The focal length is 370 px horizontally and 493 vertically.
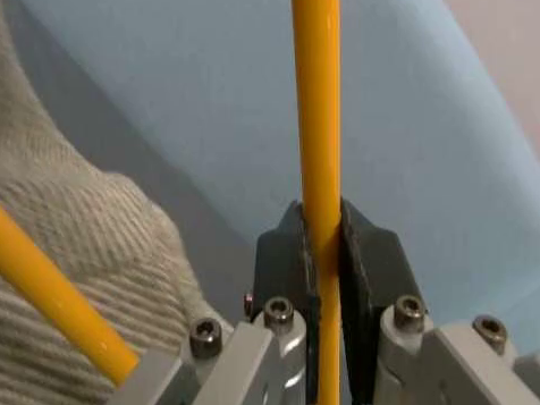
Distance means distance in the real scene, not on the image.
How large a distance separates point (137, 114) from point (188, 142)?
0.073 meters

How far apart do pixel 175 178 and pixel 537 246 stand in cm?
50.8

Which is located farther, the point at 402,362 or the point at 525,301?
the point at 525,301

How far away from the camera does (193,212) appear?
0.510m

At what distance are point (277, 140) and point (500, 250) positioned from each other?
1.096 ft

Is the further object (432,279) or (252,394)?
(432,279)

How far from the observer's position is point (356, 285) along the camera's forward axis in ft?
0.316

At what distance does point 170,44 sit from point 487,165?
432 mm

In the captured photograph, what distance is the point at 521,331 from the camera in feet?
1.617

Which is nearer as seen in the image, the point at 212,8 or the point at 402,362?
the point at 402,362

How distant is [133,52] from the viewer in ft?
1.642

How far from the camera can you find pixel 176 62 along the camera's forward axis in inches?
19.78

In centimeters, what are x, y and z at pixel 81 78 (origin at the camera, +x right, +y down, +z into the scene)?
(-24.1, -11.8, 48.7)

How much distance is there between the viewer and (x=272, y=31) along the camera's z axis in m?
0.472

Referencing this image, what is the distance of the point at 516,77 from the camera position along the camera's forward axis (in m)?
0.555

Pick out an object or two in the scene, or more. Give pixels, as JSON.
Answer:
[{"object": "garment", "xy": [39, 331]}]

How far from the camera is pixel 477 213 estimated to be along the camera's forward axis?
1.609 feet

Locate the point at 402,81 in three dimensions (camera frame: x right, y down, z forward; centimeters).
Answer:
(16.6, -11.4, 46.1)
